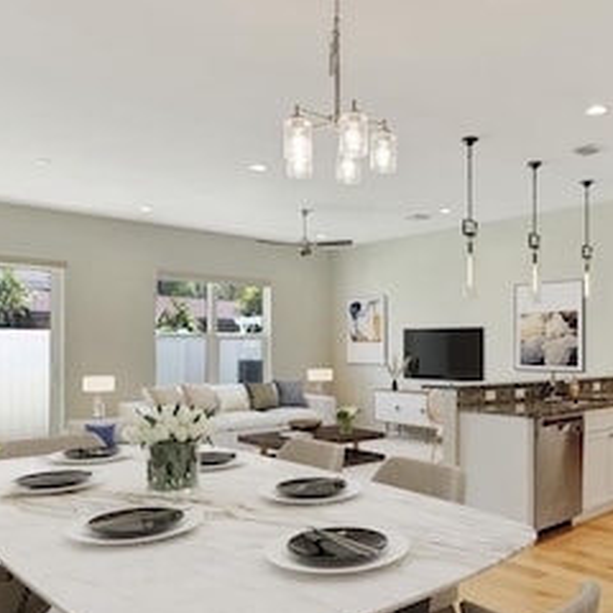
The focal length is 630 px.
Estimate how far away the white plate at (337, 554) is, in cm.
153.5
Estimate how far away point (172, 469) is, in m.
2.21
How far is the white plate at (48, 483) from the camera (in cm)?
227.8
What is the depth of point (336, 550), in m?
1.58
